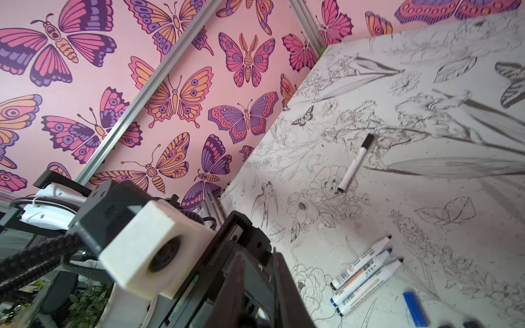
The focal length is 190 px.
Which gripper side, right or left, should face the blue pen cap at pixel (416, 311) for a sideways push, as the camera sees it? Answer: right
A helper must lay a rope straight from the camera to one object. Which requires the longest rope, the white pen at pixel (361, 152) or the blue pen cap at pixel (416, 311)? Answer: the white pen
